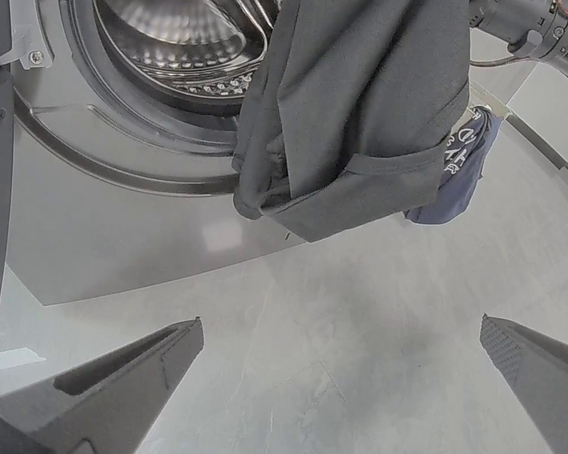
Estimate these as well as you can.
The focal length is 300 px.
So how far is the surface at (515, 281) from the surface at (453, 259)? ~27.0 centimetres
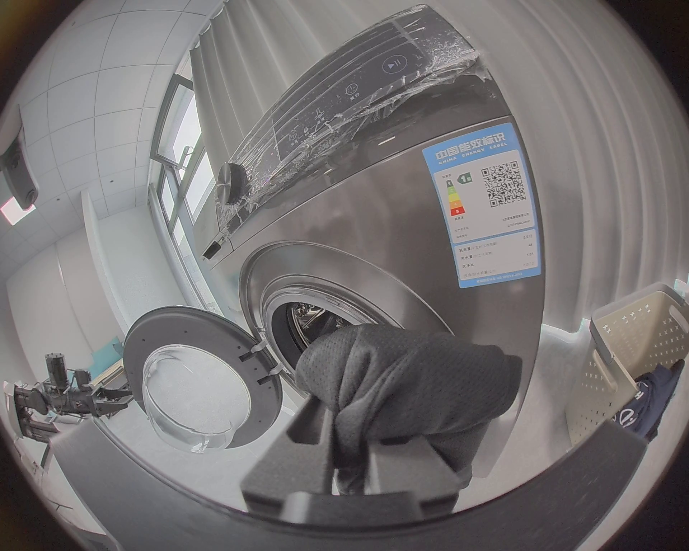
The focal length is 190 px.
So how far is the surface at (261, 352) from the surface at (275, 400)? ~13.8 centimetres
